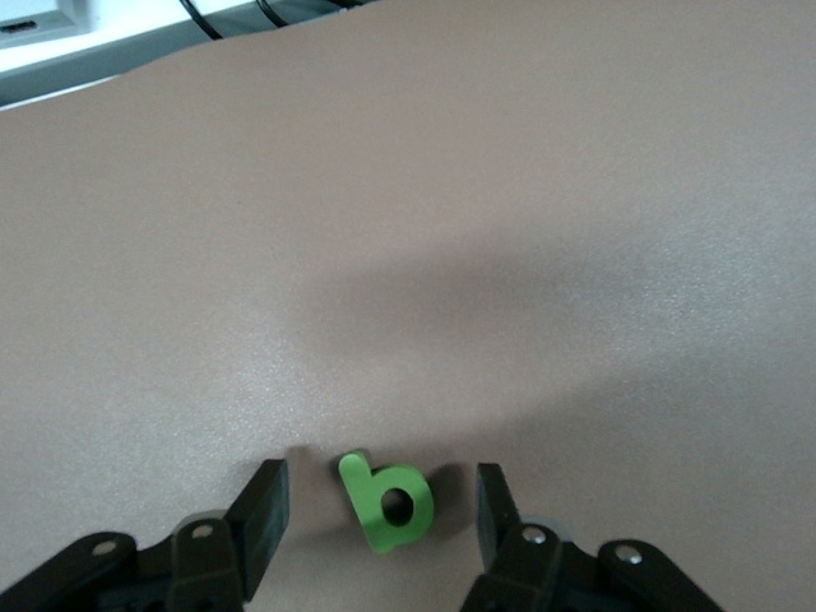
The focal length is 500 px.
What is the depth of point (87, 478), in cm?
16.5
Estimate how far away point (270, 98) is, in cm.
18.1
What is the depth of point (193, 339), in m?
0.170
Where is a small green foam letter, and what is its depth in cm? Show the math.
Pixel: (366, 485)
Edges: (355, 508), (424, 479)
Apparent size = sqrt((424 - 355)**2 + (508 - 479)**2) = 75 px
Physical size ~ 2.4 cm
Distance from the camera = focal length * physical size / apparent size = 500 * 2.4 / 75 = 16.0 cm
